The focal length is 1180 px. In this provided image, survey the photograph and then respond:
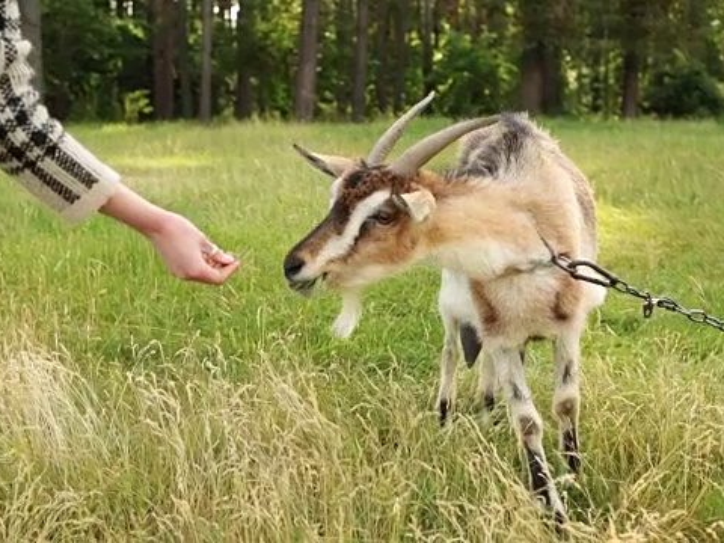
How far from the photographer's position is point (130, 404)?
13.8 feet

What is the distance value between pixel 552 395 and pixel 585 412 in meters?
0.17

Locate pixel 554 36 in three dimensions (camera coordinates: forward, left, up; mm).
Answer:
(23070, -3732, 4556)

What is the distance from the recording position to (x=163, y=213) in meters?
2.65

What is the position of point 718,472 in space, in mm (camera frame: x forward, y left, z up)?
(3686, -1101, -622)

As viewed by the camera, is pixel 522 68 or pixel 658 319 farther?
pixel 522 68

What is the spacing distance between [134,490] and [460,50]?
27.9 m

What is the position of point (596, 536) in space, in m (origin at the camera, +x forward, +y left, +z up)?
(3.24, -0.64, -0.72)

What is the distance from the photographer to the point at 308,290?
10.7 feet

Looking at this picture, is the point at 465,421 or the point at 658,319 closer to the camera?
the point at 465,421

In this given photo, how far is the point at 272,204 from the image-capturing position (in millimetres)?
8630

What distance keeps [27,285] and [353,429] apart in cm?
244

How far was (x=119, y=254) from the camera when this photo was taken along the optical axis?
6468mm

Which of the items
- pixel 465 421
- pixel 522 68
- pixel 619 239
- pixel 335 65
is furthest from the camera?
pixel 335 65

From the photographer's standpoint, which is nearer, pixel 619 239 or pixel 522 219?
pixel 522 219

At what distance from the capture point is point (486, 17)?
1176 inches

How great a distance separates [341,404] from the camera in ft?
13.9

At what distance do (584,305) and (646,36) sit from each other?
21.0m

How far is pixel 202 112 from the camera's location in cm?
2438

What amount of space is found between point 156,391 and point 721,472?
1.84m

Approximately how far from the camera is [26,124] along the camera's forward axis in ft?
8.04

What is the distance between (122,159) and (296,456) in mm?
10343

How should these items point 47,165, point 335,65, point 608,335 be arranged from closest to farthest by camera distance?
point 47,165
point 608,335
point 335,65
